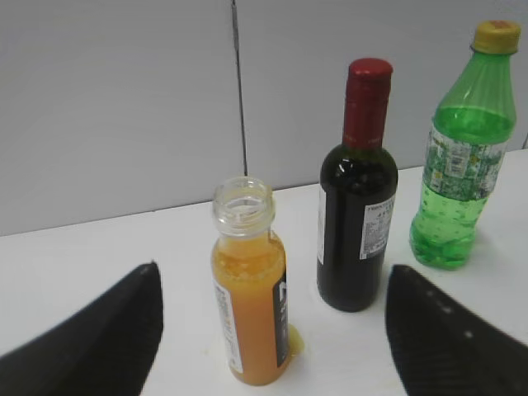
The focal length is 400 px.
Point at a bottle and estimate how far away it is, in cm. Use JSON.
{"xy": [473, 121], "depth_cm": 32.0}
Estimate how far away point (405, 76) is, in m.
0.48
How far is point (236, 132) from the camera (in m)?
0.47
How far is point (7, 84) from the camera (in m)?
0.37
